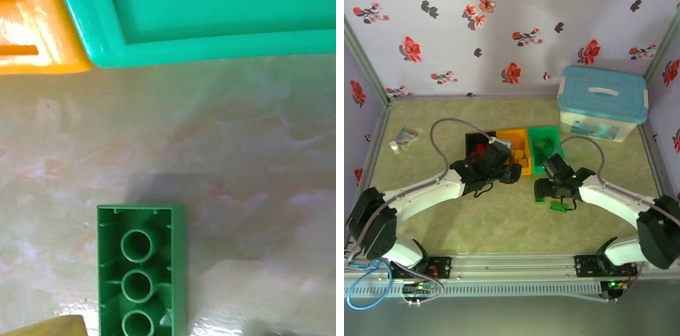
Q: Which way is the upturned green plastic brick located at (140, 296), left or right of the gripper jaws?
A: left
Q: Please estimate how far the upturned green plastic brick located at (140, 296) lies ahead of the gripper tips along its pointing axis.
A: 1.4 inches
